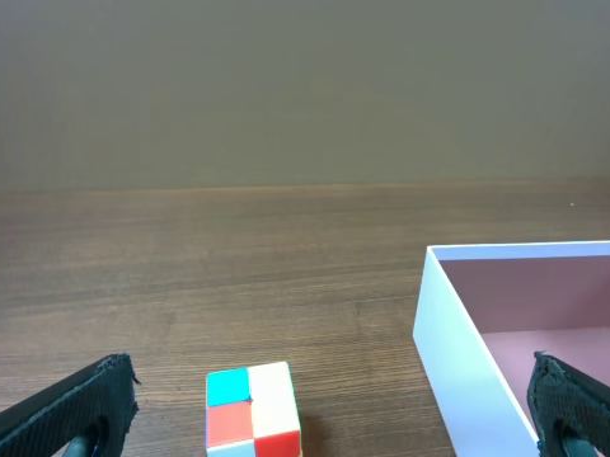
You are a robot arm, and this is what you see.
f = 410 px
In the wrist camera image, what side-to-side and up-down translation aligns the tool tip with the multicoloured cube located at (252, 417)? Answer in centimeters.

left: 4.4; down: 11.8

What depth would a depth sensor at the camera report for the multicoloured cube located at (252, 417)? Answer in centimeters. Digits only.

22.4

